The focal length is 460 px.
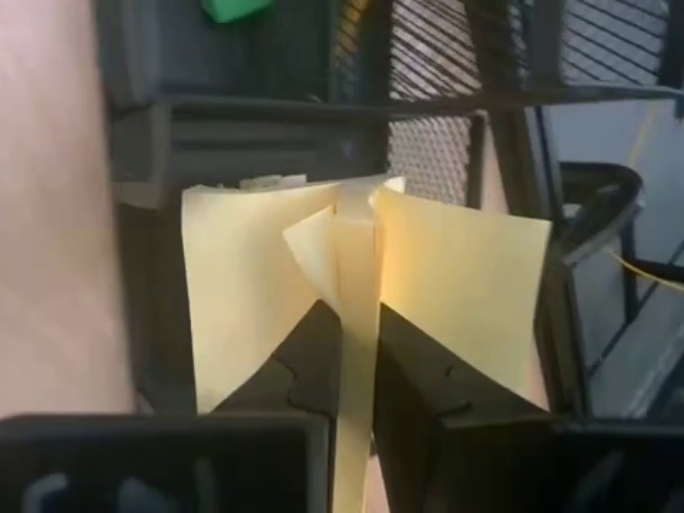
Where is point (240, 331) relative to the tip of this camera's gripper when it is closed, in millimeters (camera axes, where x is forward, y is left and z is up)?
(2, 26, -1)

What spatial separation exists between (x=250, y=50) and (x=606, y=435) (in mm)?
140

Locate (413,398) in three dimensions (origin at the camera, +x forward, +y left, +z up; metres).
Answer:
(0.067, -0.010, -0.020)

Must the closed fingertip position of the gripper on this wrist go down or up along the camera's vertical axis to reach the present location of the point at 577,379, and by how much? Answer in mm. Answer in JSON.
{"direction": "down", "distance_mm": 63}

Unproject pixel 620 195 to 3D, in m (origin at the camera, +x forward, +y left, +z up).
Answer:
(0.265, -0.152, 0.033)

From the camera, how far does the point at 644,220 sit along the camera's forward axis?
2546 mm

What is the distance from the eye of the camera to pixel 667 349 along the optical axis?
3.089 meters

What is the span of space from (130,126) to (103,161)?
0.083 ft

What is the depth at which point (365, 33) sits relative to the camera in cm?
15.6

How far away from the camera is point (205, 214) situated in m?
0.103

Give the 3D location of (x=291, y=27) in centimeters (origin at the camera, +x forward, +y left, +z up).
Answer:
(13.5, 1.5, 6.8)

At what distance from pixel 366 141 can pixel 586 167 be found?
17.9 centimetres

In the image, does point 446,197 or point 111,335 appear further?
point 446,197

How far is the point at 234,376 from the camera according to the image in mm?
117

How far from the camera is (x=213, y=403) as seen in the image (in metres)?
0.120

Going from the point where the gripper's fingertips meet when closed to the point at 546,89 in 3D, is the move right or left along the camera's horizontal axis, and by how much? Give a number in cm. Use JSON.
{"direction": "right", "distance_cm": 3.8}

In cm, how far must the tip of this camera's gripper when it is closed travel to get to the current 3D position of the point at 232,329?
2.8

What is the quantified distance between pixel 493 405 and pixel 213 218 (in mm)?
70

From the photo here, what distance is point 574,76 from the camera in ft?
0.306

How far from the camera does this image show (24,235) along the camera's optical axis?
116 millimetres

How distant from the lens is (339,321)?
0.306 ft

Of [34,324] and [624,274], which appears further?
[624,274]

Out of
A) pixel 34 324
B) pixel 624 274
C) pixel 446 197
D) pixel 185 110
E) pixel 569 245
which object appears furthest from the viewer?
pixel 624 274

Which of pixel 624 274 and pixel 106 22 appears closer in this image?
pixel 106 22

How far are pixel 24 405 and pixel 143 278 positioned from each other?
4.8 cm

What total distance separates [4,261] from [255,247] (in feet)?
0.229

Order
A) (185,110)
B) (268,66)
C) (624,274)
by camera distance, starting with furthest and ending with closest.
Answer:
(624,274) > (268,66) > (185,110)
